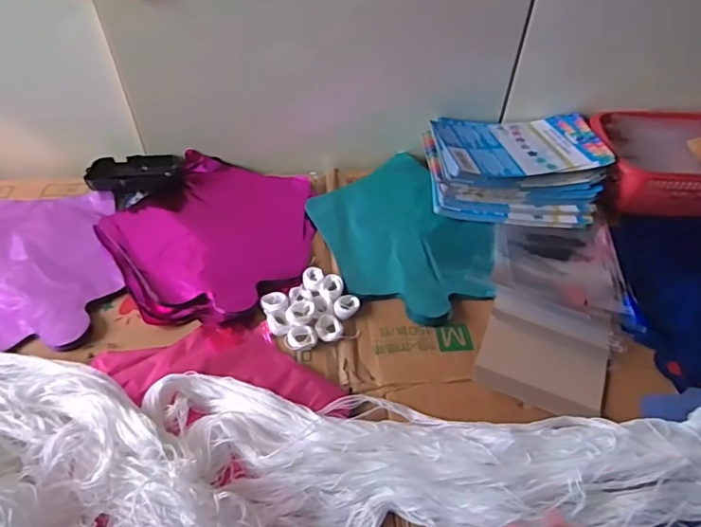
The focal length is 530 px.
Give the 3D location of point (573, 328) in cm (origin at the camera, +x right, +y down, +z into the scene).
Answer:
(22.0, 6.4, 52.5)

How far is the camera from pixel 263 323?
0.534m

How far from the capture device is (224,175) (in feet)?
2.286

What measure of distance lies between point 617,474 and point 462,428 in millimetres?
126

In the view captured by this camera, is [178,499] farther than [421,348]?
No

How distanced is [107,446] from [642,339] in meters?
0.503

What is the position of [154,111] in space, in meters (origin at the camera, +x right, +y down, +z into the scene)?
(-0.246, -0.191, 0.668)

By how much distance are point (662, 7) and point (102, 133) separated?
2.289 ft

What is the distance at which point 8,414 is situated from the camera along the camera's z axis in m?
0.426

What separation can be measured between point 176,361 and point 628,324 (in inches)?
17.85

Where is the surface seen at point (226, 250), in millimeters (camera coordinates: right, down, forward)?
(-139, -14, 599)

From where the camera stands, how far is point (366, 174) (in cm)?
73.5

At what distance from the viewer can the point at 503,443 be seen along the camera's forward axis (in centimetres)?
43.3

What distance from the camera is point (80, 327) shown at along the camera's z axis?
525mm

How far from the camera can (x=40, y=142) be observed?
676 mm

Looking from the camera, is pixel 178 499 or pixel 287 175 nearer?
pixel 178 499

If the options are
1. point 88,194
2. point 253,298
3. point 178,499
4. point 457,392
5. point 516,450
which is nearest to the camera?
point 178,499

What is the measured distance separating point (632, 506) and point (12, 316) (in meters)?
0.588

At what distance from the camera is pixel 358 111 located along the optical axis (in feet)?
2.345

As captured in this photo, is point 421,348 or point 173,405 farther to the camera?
point 421,348

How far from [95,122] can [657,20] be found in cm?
69.9

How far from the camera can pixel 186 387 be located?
463mm

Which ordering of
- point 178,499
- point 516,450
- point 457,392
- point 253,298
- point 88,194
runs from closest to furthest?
point 178,499, point 516,450, point 457,392, point 253,298, point 88,194
